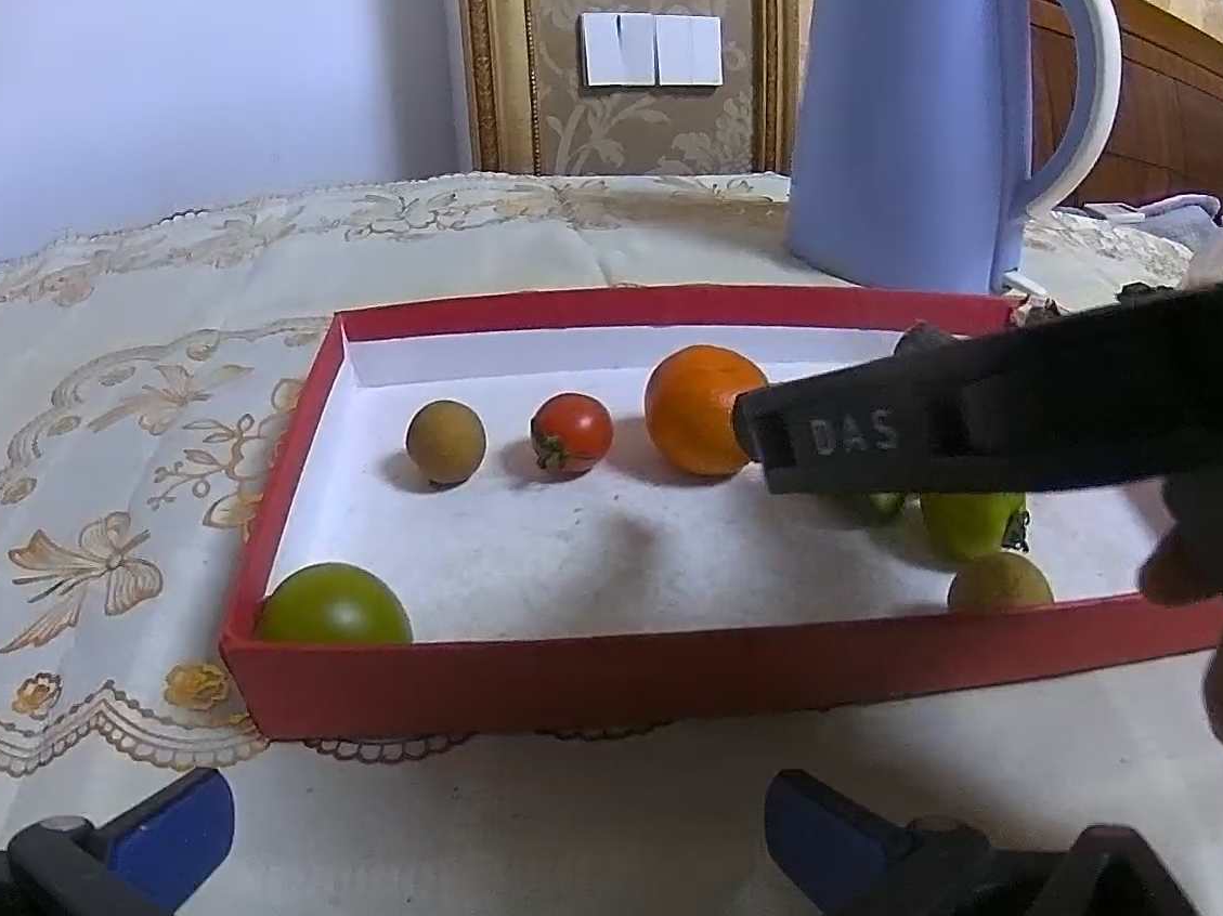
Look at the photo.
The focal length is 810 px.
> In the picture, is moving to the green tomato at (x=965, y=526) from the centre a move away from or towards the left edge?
away from
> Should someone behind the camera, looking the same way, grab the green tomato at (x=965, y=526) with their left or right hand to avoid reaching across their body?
right
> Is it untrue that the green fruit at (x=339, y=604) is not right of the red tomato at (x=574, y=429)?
no
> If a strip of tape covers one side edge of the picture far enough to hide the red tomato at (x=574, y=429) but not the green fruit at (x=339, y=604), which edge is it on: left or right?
right
